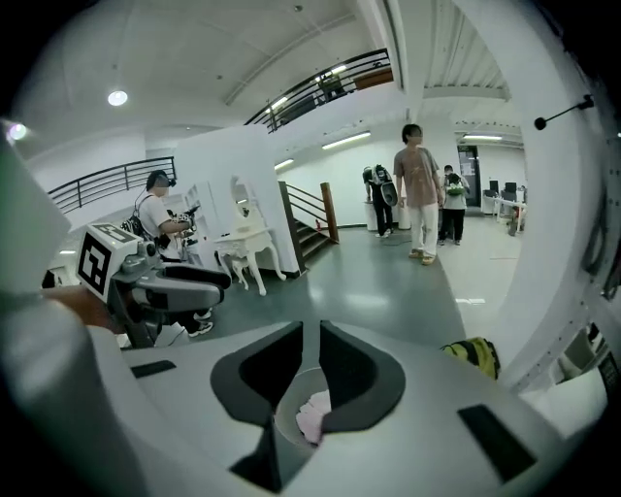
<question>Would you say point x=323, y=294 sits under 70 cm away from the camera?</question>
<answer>no</answer>
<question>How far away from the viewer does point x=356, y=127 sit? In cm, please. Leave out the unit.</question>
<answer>285.2</answer>
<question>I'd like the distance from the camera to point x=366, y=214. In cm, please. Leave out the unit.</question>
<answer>332.2</answer>
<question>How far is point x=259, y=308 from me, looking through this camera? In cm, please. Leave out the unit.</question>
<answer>153.0</answer>
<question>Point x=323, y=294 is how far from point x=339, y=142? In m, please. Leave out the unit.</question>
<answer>3.374</answer>
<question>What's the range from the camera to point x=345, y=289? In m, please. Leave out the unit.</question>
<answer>1.554</answer>
